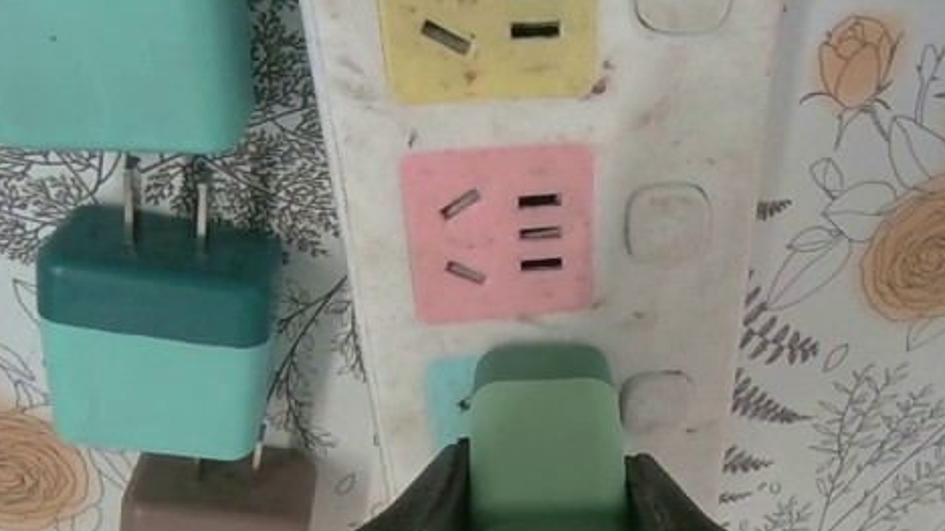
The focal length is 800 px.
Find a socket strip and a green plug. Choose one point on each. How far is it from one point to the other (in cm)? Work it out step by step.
Socket strip: pixel (671, 116), depth ≈ 13.6 cm
Green plug: pixel (550, 503), depth ≈ 12.3 cm
Difference across the image ≈ 6.7 cm
Depth difference = 13.6 − 12.3 = 1.3 cm
Total distance = √(difference across the image² + depth difference²) = √(6.7² + 1.3²) = 6.8 cm
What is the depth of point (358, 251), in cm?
14.2
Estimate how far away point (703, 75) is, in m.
0.133
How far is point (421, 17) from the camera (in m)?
0.121
